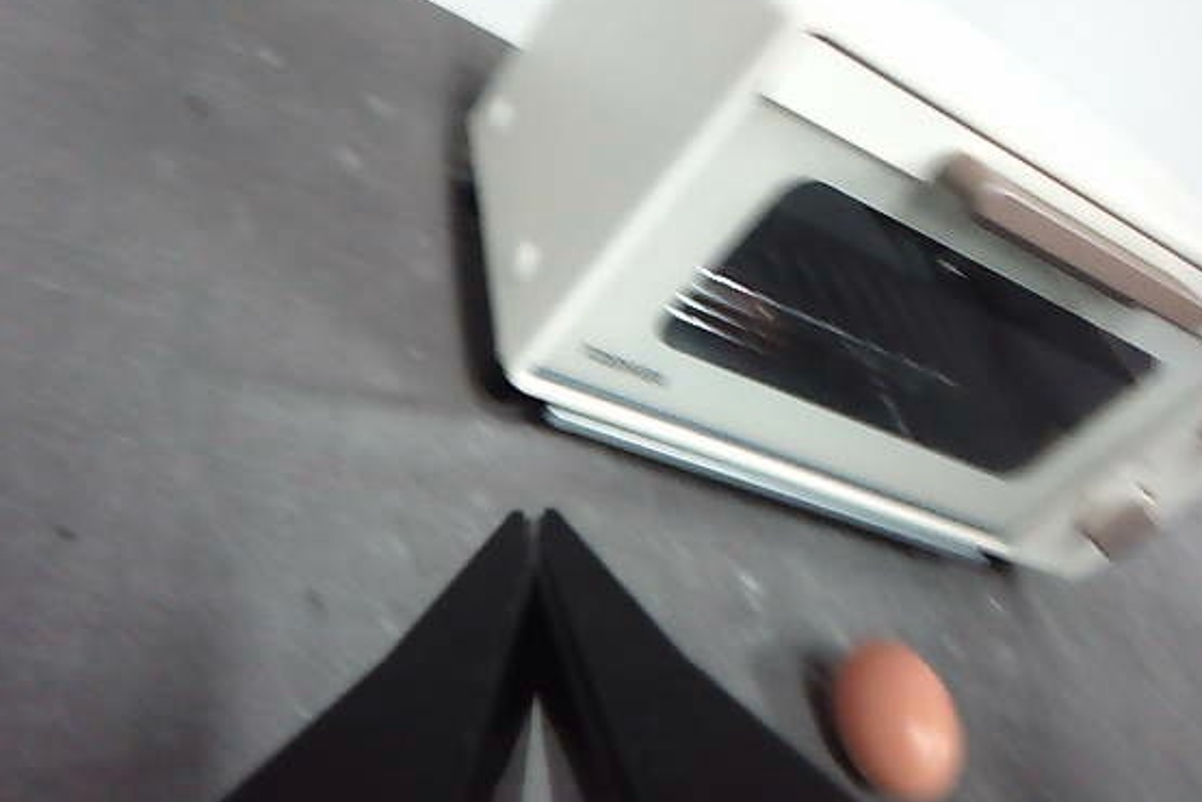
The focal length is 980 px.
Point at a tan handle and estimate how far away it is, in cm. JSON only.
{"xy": [1003, 207], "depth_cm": 32.1}
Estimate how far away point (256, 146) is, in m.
0.47
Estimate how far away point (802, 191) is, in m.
0.34
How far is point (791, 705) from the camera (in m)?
0.39
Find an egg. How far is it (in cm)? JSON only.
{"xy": [897, 722], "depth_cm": 36.5}
